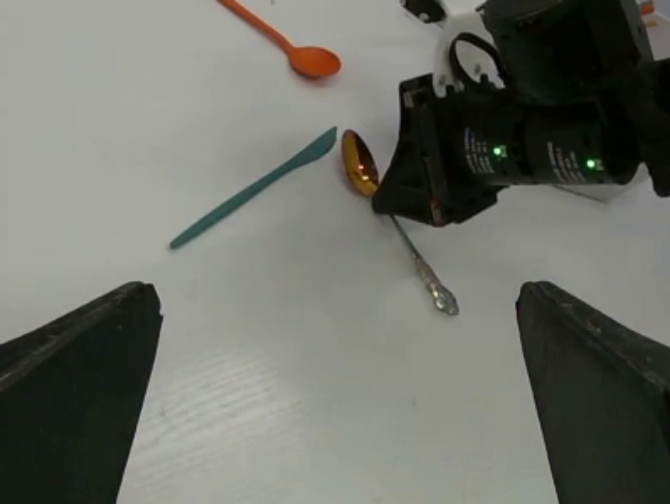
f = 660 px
* **remaining stroke from the jaw tips to the orange spoon:** 376 mm
* **hand lateral shift for the teal handle at (319, 149):** 29 mm left
* **fingertips to the teal handle at (319, 149) along approach axis:** 295 mm
* **the orange spoon horizontal side vs hand:** left
